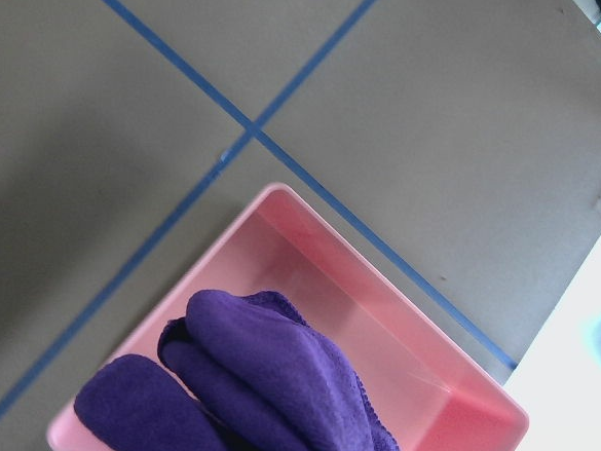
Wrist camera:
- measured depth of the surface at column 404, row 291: 49.7 centimetres
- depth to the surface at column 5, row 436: 38.4 centimetres
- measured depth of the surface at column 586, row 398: 56.2 centimetres
